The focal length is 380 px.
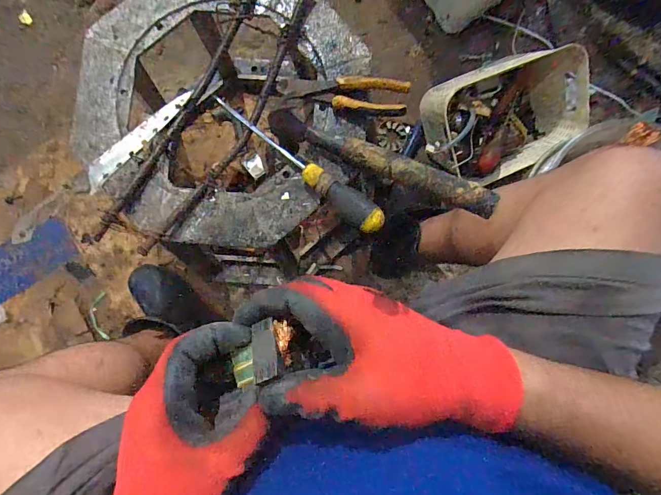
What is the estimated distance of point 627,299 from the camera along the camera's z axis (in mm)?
373

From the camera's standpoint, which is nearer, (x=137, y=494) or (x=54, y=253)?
(x=137, y=494)

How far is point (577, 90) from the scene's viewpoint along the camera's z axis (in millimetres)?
755

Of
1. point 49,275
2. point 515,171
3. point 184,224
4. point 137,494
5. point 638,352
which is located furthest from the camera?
point 49,275

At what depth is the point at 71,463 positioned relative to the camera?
0.348 meters

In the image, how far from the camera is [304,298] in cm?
24.0

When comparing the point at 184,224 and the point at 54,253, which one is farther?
the point at 54,253

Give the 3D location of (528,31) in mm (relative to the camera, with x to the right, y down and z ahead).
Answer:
(434, -477, 858)

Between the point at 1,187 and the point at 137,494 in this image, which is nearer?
the point at 137,494

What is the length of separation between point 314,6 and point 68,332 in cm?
79.2

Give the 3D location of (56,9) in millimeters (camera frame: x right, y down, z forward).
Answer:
(-676, -587, 927)

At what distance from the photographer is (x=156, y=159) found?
504mm

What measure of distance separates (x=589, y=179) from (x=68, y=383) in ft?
2.018

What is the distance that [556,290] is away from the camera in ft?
1.242

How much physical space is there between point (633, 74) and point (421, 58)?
47.2 centimetres

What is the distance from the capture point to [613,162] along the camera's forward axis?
0.409 m

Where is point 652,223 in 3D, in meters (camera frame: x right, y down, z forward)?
(0.300, -0.022, 0.368)

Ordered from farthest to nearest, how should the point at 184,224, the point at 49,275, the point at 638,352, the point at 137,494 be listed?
the point at 49,275 → the point at 184,224 → the point at 638,352 → the point at 137,494

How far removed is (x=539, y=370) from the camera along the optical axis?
9.26 inches

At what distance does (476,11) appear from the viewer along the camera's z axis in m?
0.854

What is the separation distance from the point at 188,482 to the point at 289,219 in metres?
0.328

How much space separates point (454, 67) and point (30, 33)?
1032 mm

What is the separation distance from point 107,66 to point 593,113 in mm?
992
